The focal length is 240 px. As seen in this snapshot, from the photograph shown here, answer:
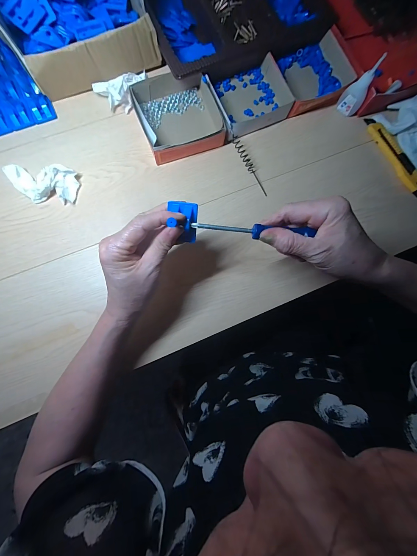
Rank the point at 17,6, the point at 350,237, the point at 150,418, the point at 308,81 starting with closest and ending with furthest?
1. the point at 350,237
2. the point at 17,6
3. the point at 308,81
4. the point at 150,418

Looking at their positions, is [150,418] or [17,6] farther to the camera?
[150,418]

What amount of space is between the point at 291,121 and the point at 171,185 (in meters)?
0.240

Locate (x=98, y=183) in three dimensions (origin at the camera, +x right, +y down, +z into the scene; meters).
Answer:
(-0.172, -0.148, 0.377)

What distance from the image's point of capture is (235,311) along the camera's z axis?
1.198 ft

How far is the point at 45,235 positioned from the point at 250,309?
1.084 feet

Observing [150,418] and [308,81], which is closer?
[308,81]

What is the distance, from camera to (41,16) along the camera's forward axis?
33.7 centimetres

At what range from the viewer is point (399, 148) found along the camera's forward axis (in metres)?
0.404

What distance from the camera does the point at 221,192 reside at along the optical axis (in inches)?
15.12

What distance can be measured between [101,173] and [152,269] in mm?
221

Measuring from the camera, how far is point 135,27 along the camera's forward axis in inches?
13.41

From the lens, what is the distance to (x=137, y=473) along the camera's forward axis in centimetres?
30.1

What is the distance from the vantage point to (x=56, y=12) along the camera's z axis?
34.2 cm

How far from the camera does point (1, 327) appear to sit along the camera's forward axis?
34.1 centimetres

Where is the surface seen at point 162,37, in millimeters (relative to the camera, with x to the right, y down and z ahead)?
(-70, -362, 361)

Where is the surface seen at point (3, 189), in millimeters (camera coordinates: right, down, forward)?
(-311, -134, 364)

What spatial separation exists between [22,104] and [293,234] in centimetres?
46.5

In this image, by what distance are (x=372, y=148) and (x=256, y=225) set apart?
311mm

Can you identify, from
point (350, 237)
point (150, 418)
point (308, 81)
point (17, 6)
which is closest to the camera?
point (350, 237)

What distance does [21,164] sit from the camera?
0.375 metres

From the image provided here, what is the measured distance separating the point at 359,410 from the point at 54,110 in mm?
607

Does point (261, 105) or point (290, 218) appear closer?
point (290, 218)
